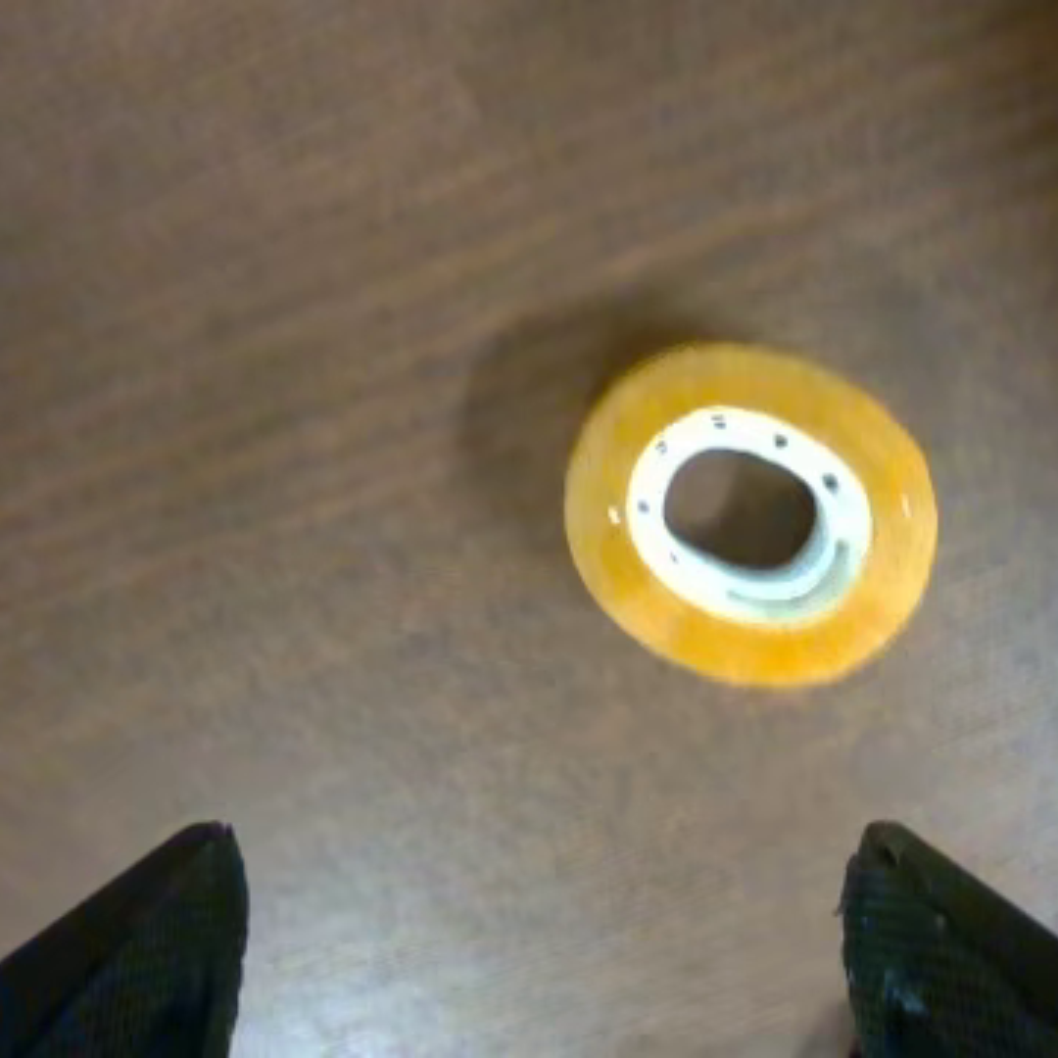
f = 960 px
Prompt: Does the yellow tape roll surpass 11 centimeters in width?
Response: no

